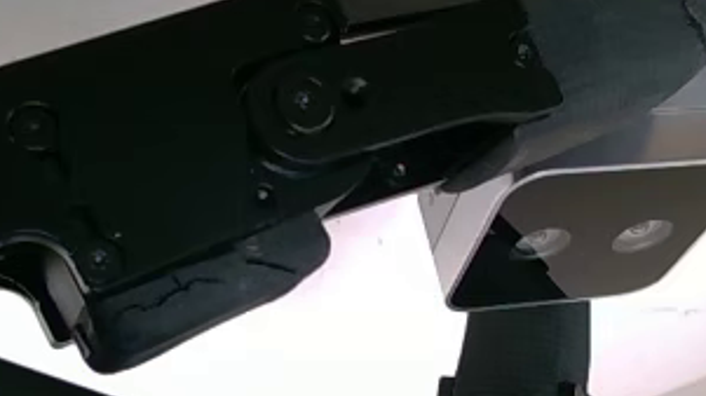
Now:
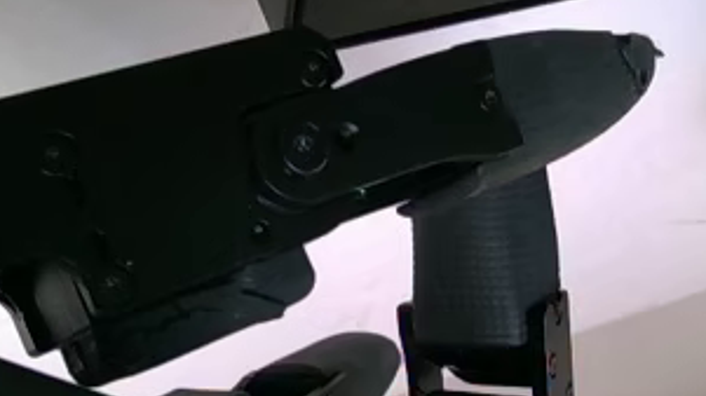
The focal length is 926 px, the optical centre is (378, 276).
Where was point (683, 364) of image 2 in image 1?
out of view
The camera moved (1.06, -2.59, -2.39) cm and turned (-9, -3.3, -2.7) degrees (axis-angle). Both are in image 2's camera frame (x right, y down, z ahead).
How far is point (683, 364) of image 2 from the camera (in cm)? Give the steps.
Match in image 1: out of view, so can't triangulate
Depth by eye ≈ 96.8 cm
